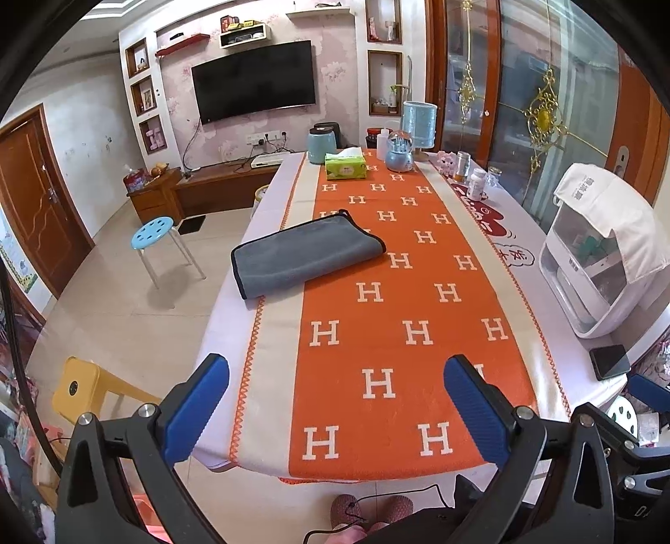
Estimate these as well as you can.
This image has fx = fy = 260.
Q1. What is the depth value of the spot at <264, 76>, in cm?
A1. 165.5 cm

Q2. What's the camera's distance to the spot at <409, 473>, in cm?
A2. 25.3 cm

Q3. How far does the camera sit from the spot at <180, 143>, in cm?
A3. 205.9 cm

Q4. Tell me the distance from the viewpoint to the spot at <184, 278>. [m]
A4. 1.667 m

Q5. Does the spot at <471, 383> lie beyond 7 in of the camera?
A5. no

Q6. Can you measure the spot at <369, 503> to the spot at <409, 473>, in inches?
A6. 30.1 in

